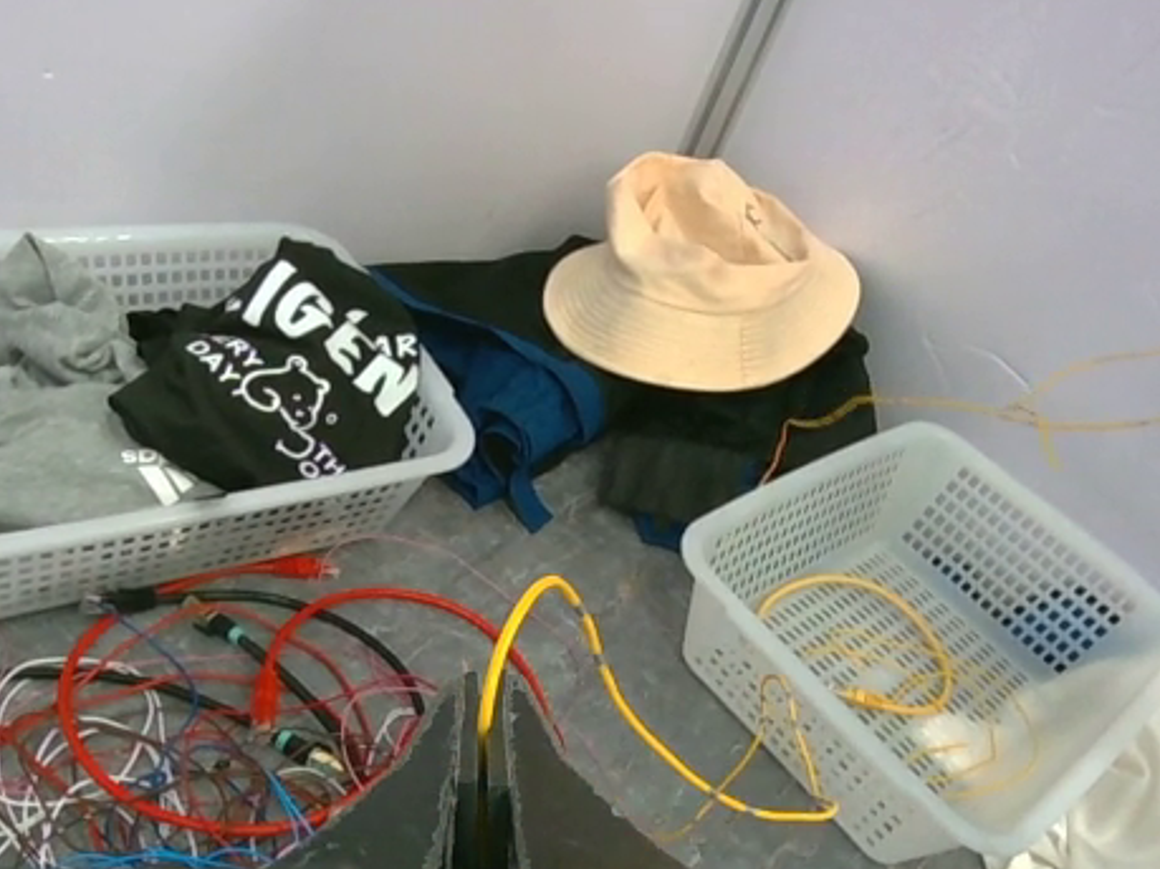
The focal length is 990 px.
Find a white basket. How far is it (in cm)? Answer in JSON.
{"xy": [1070, 650], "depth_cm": 76.5}
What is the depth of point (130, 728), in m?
0.536
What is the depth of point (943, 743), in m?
0.701
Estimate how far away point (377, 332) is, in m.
0.660
